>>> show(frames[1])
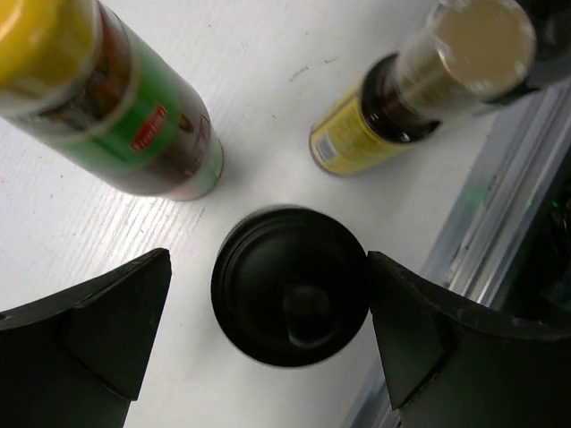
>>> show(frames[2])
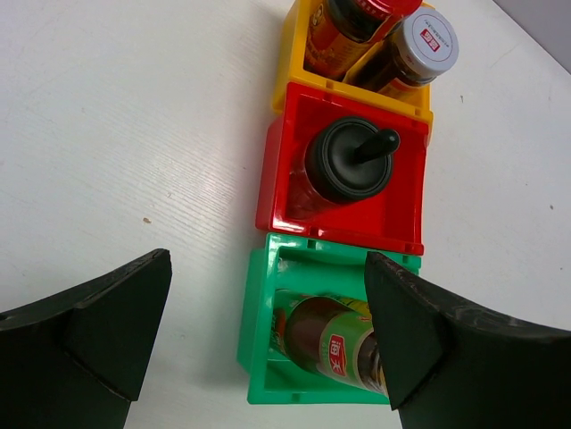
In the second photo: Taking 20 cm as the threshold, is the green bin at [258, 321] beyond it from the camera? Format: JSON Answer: {"answer": true}
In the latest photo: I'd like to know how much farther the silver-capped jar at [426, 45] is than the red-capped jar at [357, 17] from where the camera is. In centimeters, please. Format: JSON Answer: {"answer_cm": 5.0}
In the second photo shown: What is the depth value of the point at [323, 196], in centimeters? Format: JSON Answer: {"answer_cm": 26.0}
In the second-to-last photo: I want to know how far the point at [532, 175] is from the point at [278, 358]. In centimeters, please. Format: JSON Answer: {"answer_cm": 23.4}
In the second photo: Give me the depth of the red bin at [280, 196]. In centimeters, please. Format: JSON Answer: {"answer_cm": 26.2}
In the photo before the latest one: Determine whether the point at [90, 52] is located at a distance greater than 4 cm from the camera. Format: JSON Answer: {"answer": true}
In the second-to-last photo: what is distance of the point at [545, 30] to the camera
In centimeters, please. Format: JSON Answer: {"answer_cm": 13.6}
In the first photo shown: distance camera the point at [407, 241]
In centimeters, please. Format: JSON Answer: {"answer_cm": 25.0}
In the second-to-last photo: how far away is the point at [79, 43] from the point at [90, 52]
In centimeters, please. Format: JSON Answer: {"answer_cm": 0.3}
